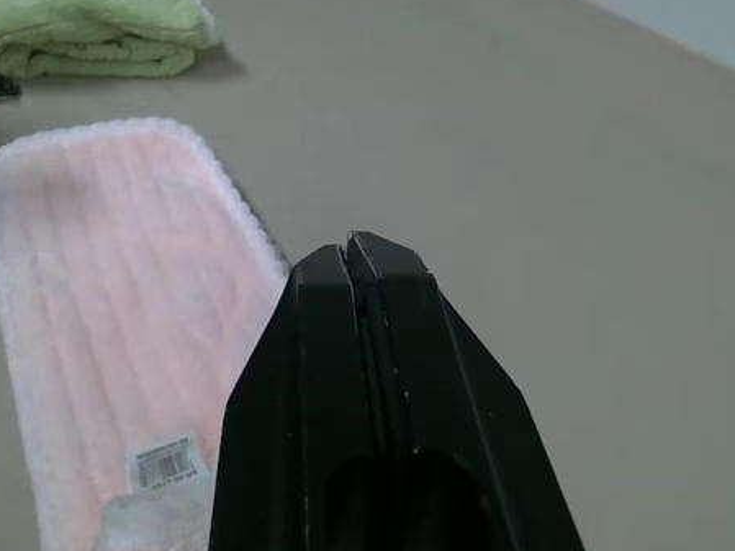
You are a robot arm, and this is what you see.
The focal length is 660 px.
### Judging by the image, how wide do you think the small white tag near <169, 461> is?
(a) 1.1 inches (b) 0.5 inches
(b)

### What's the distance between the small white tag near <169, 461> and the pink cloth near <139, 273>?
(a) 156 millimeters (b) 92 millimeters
(b)

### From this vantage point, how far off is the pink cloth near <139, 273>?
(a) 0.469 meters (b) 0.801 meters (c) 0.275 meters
(c)

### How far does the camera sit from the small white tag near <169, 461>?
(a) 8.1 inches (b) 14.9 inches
(a)

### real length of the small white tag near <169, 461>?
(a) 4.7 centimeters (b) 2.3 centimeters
(b)

